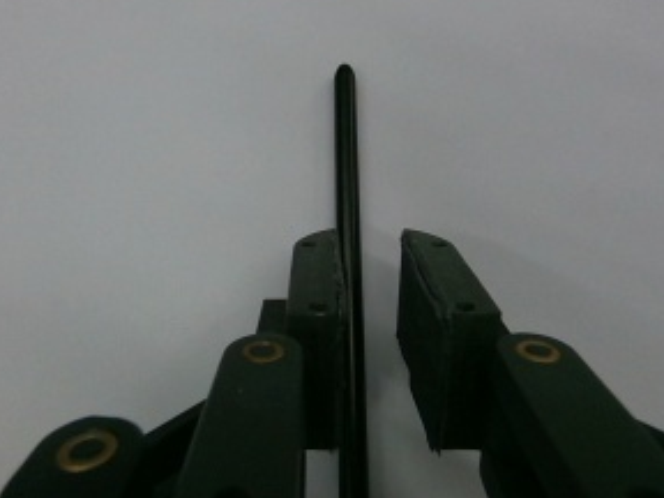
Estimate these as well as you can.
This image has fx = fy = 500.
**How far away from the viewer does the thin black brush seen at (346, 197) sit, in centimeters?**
About 12.0 cm.

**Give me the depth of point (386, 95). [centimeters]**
About 13.5 cm.

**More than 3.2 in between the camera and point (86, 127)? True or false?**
True.

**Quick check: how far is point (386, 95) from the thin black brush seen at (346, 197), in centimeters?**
About 3.4 cm.

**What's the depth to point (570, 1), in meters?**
About 0.148 m.

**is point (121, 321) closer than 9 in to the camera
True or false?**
True.

